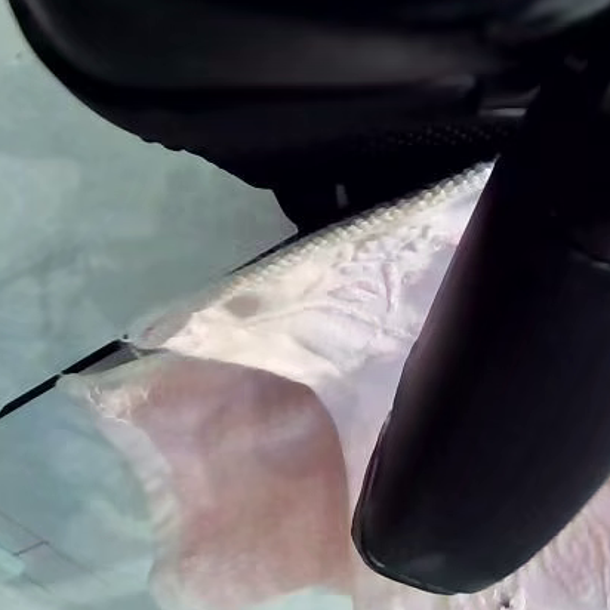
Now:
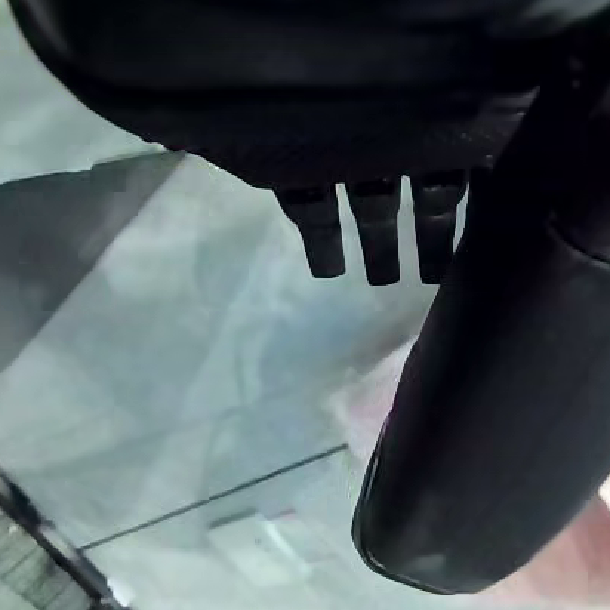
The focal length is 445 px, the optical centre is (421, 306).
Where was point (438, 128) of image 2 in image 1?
on the gripper
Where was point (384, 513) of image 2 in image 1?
on the gripper
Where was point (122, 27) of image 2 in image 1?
on the gripper
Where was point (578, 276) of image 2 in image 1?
on the gripper
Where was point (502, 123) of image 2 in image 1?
on the gripper
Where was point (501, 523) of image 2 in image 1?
on the gripper
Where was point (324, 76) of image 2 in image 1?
on the gripper
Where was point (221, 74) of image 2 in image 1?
on the gripper
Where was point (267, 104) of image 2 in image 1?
on the gripper
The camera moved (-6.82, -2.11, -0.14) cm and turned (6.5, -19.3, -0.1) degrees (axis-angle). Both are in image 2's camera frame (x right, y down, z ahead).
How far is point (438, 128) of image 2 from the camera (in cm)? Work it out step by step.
Match in image 1: it moves with the camera, so can't triangulate
Depth by eye ≈ 6.6 cm
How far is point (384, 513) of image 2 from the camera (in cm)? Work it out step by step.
Match in image 1: it moves with the camera, so can't triangulate
Depth by eye ≈ 7.8 cm
